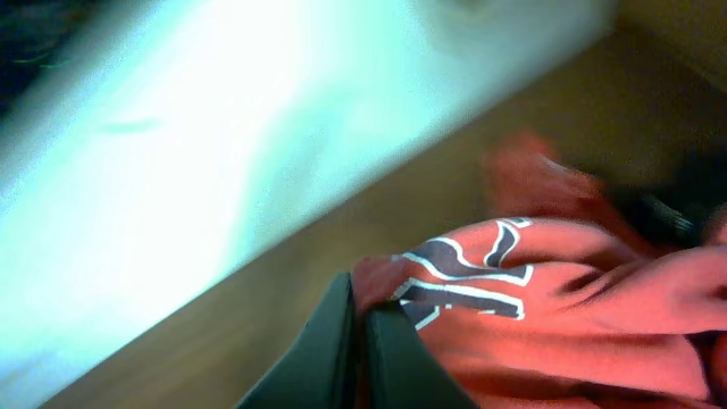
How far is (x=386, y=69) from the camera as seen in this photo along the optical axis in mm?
474

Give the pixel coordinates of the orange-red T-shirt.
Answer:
(568, 318)

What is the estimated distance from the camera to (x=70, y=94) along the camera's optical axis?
14.25 inches

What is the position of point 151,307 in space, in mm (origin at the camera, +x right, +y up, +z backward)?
(-406, -203, -713)

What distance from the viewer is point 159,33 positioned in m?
0.347

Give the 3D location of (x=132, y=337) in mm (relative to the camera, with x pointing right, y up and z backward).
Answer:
(-487, -288, -780)

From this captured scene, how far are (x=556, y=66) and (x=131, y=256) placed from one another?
0.706 meters

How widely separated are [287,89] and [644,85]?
44.8cm

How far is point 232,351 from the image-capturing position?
2.131 feet

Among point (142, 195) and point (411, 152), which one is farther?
point (411, 152)

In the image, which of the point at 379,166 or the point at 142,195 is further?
the point at 379,166

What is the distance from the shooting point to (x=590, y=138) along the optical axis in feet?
1.554

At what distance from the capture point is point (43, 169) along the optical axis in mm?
412

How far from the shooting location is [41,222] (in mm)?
465

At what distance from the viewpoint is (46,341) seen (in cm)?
67.5

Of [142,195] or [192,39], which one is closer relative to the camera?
[192,39]

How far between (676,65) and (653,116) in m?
0.073

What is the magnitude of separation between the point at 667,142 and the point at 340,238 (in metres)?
0.457
